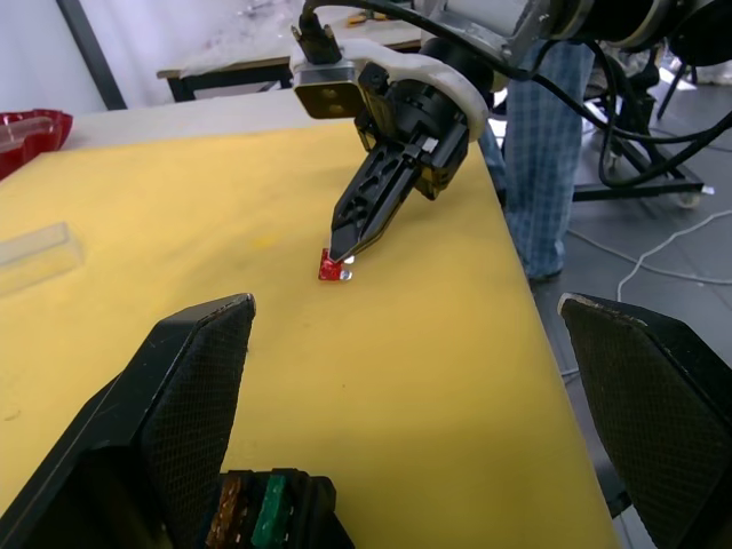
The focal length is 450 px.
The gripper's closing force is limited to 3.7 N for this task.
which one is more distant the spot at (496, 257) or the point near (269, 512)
the spot at (496, 257)
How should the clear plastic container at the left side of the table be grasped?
It should be gripped gently by its sides so that the thin plastic does not crack or bend.
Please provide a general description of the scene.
A robotic arm with a black gripper reaches down to a small item on a yellow work surface, while dark gripper fingers frame the foreground. A clear plastic container and a red object lie toward the left. A person in plaid trousers is partly visible behind the arm, beside a grey floor with cables.
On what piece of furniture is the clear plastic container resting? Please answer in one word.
Table
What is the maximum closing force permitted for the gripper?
3.7 N
